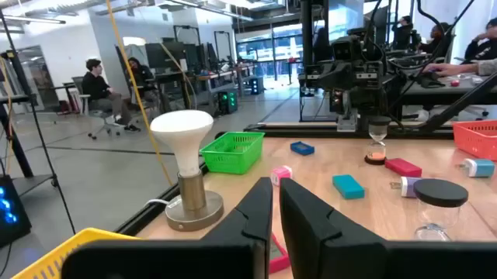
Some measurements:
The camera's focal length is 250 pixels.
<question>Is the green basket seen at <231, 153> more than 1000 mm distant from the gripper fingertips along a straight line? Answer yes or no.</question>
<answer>No</answer>
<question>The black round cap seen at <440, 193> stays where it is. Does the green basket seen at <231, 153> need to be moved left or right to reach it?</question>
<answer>Right</answer>
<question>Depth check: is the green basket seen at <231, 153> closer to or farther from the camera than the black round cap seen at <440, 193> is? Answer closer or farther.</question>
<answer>Farther</answer>
